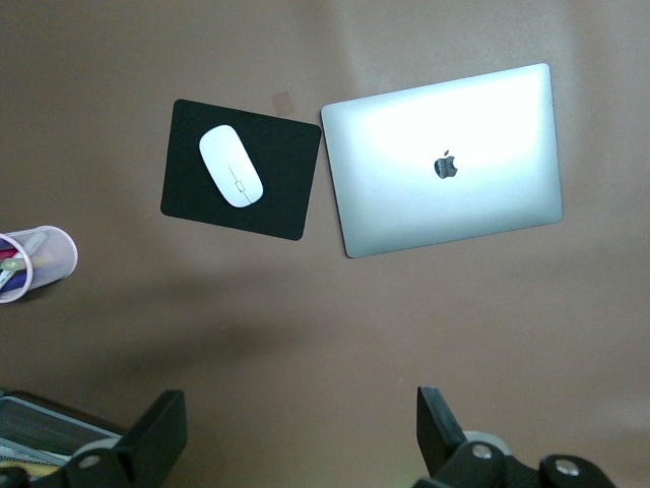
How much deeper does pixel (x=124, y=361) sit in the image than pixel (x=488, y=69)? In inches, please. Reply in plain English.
The depth gap between pixel (x=488, y=69) and the farther pixel (x=124, y=361) is 3.5 in.

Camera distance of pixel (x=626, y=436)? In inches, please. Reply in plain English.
Pixel (x=626, y=436) appears at a camera distance of 23.3 in.

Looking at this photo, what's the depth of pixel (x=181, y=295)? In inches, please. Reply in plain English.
The camera is separated from pixel (x=181, y=295) by 22.9 in.

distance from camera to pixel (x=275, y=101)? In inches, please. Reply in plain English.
The picture puts pixel (x=275, y=101) at a depth of 20.9 in.

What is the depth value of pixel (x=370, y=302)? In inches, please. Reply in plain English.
The camera depth at pixel (x=370, y=302) is 22.5 in.

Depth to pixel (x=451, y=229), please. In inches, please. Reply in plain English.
In this image, the depth of pixel (x=451, y=229) is roughly 21.4 in.

